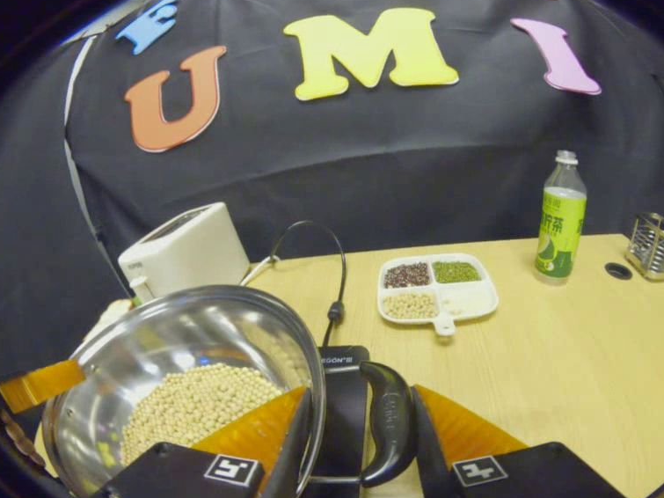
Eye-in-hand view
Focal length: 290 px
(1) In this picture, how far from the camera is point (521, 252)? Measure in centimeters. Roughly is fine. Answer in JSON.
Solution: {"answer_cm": 42}
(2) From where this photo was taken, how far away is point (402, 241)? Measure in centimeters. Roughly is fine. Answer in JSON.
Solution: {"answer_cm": 64}
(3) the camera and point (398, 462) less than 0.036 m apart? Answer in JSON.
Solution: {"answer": false}
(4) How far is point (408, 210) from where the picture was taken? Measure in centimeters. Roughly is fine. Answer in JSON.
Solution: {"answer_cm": 61}
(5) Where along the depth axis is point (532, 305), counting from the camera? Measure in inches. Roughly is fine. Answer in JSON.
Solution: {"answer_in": 12}
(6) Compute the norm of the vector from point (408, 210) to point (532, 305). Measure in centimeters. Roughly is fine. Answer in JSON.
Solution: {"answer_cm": 37}
